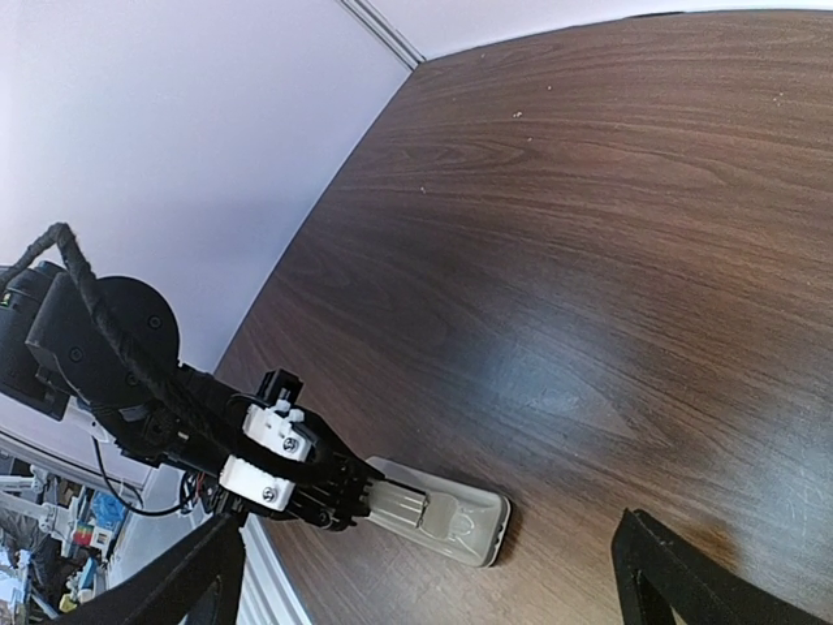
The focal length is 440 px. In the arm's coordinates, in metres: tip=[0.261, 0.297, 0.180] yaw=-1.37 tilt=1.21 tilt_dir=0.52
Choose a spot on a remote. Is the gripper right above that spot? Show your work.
Remote: at (449, 514)
Spot straight below the gripper: (631, 561)
Gap right in the picture ≈ -0.103 m
Gap up in the picture ≈ 0.046 m
Picture right, in the arm's axes = (cos(yaw), sin(yaw)) = (cos(-1.37), sin(-1.37)) = (0.199, -0.980)
Picture up, in the arm's axes = (-sin(yaw), cos(yaw)) = (0.980, 0.199)
Move = gap right × picture right + gap up × picture up = -0.103 × (0.199, -0.980) + 0.046 × (0.980, 0.199) = (0.025, 0.110) m
Target = tip + move = (0.261, 0.297) + (0.025, 0.110) = (0.286, 0.407) m
Length of the move = √(0.025² + 0.110²) = 0.113 m
Lined up (within 0.02 m)? 0.113 ≥ 0.02, so no
